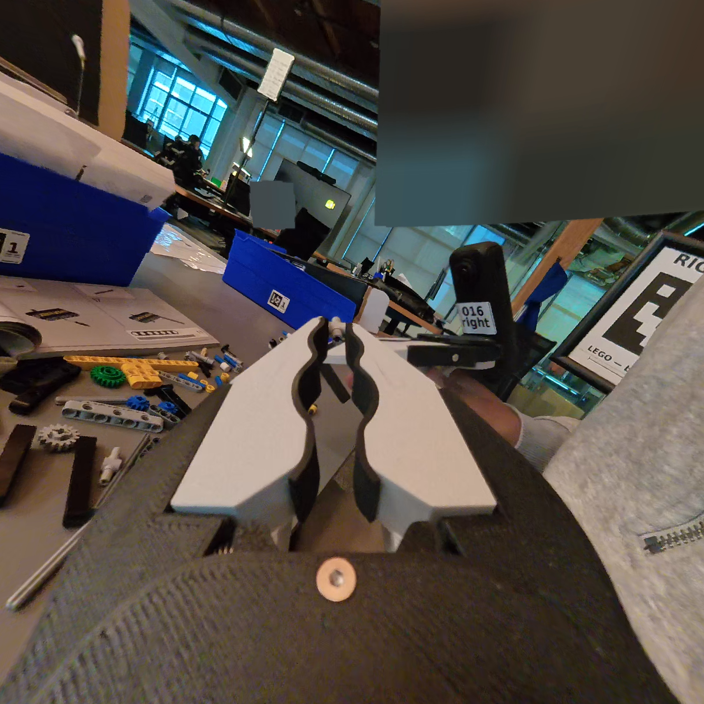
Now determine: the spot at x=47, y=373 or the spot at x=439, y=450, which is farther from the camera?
The spot at x=47, y=373

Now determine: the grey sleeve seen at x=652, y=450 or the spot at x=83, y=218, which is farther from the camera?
The spot at x=83, y=218

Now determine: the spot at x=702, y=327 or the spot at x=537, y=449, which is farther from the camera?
The spot at x=537, y=449

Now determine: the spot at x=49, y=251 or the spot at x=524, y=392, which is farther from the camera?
The spot at x=524, y=392

